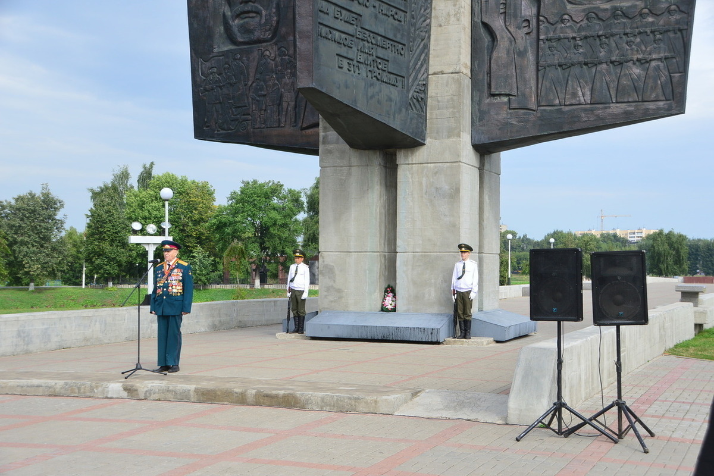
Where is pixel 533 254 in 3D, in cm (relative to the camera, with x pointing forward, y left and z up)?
(762, -180, -17)

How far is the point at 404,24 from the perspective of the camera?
14562mm

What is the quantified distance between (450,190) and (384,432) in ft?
29.0

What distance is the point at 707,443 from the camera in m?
2.00

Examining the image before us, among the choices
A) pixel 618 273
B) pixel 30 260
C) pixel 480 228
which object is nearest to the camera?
pixel 618 273

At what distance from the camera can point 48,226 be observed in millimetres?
76688

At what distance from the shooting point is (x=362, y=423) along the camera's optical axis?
791cm

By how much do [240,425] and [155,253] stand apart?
55.9 metres

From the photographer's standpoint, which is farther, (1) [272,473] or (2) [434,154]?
(2) [434,154]

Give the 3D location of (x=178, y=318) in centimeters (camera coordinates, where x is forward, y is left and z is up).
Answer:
(1120, 268, -120)

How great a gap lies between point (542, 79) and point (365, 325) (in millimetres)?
6288

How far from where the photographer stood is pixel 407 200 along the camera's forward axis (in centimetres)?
1600

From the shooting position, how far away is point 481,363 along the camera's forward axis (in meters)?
12.3

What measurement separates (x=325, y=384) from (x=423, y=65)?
27.4 feet

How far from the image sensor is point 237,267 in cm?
5228

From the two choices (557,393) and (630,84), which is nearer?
(557,393)

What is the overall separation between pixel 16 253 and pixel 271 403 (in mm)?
73828

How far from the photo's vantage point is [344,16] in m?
12.8

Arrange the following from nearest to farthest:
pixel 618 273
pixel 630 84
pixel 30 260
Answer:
pixel 618 273
pixel 630 84
pixel 30 260

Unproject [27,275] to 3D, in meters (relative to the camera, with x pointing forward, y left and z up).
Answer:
(76.44, 33.73, -3.80)

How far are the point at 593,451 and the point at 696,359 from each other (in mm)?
8061

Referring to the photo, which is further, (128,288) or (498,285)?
(128,288)

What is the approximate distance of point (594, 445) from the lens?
6.95 m
